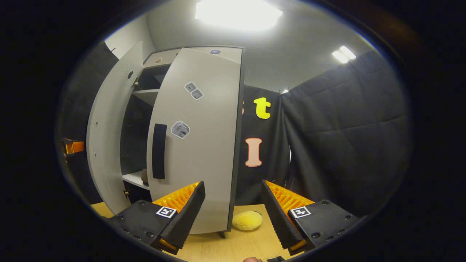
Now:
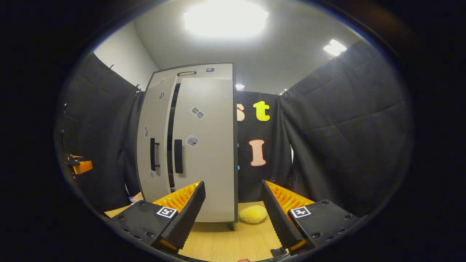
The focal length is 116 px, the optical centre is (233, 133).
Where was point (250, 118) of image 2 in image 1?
[249, 114]
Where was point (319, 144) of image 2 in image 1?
[320, 148]
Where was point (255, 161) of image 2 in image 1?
[250, 161]
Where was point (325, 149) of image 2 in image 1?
[326, 154]
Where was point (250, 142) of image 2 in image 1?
[247, 140]
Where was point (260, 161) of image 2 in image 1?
[255, 161]
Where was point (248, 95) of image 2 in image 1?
[248, 89]
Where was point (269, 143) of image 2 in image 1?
[267, 143]
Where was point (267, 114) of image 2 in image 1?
[267, 112]
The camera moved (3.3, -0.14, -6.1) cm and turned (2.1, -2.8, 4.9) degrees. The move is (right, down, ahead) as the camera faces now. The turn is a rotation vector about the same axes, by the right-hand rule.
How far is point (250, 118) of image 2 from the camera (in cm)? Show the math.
In image 1: (249, 114)
Lens distortion: small
With the camera's turn undone = (249, 114) rotated by (-2.1, 2.8, -4.9) degrees = (253, 117)
Disparity in x = 253 - 250 = 3 px, too small to triangulate
Depth by eye: about 117.7 cm
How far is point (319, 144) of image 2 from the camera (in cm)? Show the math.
In image 1: (320, 148)
Lens distortion: too large to triangulate
Depth by eye: about 67.8 cm
